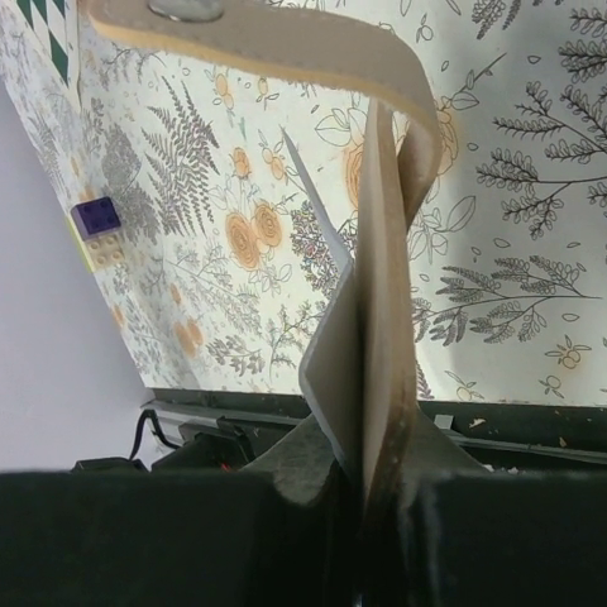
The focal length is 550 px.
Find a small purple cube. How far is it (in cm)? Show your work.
Pixel: (94, 214)
Edges: (75, 224), (113, 210)
Apparent size = √((113 − 75)² + (224 − 210)²) = 40 px
True size ≈ 3.8 cm
Depth = focal length × true size / apparent size = 550 × 3.8 / 40 = 52.2 cm
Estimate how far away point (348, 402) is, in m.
0.095
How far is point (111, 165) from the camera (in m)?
0.501
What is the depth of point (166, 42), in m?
0.079
